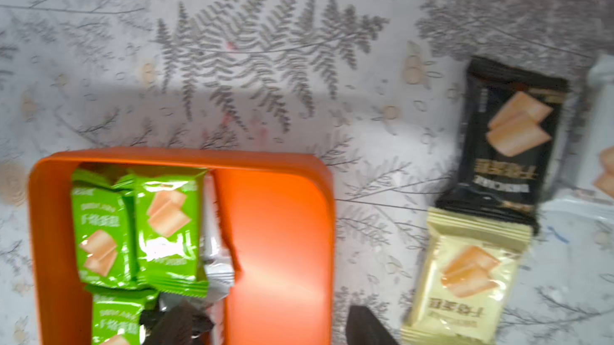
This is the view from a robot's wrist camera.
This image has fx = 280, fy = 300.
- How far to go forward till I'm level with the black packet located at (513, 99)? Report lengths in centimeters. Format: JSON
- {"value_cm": 8.9}
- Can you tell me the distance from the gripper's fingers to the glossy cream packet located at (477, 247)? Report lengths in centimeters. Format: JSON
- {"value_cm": 13.4}
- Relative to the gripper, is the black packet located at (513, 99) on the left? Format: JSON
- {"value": false}
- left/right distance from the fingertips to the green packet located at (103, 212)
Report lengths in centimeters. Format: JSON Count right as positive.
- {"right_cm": -11.4}
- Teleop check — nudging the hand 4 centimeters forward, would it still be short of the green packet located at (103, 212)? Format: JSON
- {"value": true}
